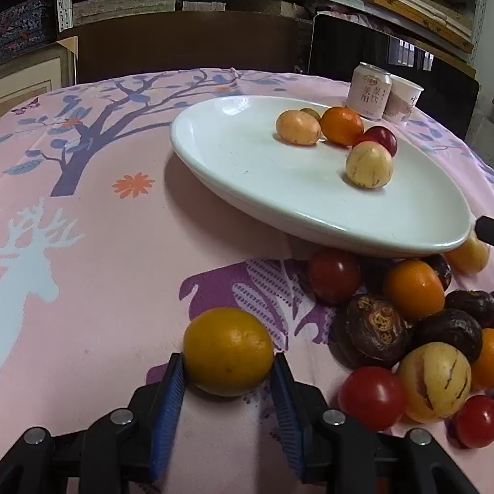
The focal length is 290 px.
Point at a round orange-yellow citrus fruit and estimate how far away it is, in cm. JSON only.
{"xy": [227, 351], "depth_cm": 10.4}
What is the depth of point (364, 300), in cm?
13.7
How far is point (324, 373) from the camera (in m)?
0.13
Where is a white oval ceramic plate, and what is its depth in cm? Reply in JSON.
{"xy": [255, 166], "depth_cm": 21.8}
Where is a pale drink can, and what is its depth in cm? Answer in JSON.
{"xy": [370, 96], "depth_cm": 34.2}
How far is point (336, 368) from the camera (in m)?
0.14
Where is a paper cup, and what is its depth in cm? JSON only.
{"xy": [403, 99], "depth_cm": 34.2}
